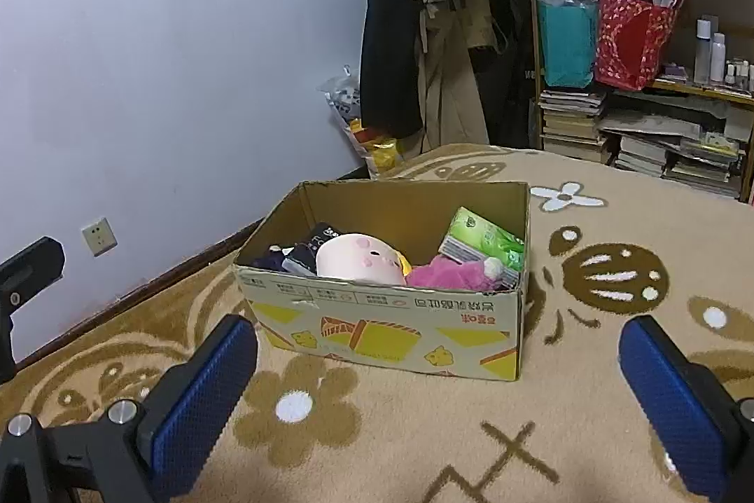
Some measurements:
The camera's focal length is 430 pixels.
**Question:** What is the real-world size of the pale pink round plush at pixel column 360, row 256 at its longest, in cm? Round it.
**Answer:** 7 centimeters.

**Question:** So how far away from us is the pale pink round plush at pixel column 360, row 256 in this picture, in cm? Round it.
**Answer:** 34 centimeters.

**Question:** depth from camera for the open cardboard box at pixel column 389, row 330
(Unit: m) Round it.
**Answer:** 0.33 meters.

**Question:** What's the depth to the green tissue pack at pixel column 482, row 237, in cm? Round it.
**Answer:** 38 centimeters.

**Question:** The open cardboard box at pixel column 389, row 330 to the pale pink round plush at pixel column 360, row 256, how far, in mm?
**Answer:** 64 millimeters.

